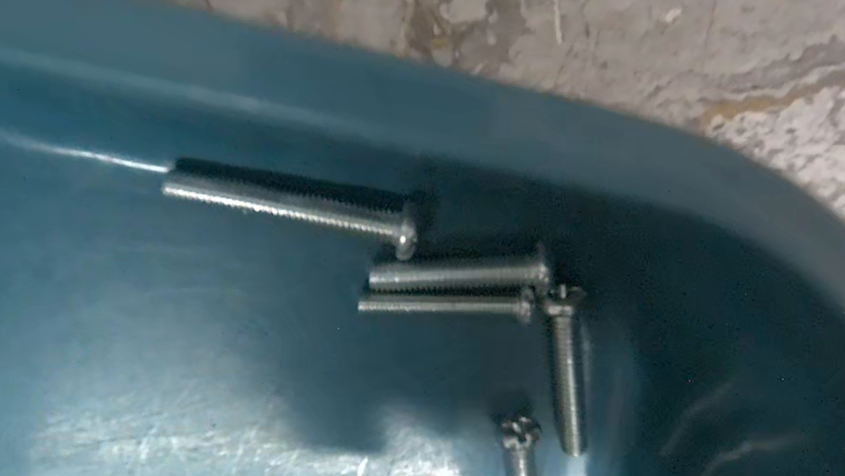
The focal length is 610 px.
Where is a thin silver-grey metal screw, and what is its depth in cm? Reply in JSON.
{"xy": [386, 224], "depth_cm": 10.7}
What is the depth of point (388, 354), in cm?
11.9
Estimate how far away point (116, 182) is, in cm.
10.3
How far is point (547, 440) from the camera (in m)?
0.128
